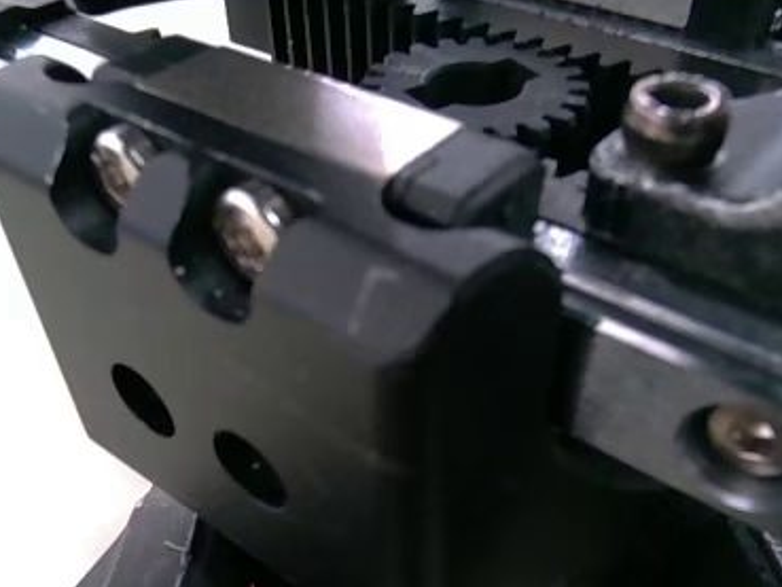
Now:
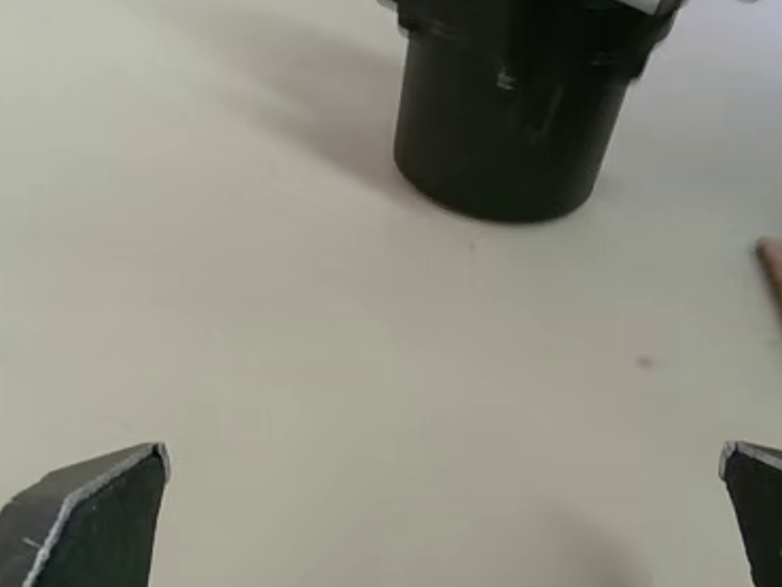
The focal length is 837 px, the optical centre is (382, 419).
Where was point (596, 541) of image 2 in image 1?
out of view
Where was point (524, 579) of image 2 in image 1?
out of view
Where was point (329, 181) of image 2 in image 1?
out of view
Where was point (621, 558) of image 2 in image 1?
out of view
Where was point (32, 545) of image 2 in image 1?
on the gripper
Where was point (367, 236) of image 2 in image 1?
out of view
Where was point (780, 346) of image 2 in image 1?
out of view
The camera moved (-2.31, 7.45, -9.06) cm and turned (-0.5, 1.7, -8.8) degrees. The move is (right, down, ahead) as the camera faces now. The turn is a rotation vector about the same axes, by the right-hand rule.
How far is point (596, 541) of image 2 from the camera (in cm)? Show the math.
Match in image 1: out of view, so can't triangulate
Depth ~ 12.4 cm
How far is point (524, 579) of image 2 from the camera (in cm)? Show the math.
Match in image 1: out of view, so can't triangulate
Depth ~ 11.9 cm
